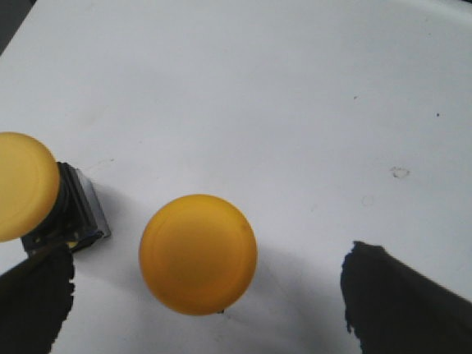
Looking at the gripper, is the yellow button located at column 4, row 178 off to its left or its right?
left

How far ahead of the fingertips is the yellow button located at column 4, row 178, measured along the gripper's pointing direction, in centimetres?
3.0 cm

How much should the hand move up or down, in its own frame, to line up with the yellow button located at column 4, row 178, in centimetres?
up by 2.5 cm

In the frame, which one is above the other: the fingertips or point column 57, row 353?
the fingertips

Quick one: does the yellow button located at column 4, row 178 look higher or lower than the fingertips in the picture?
higher

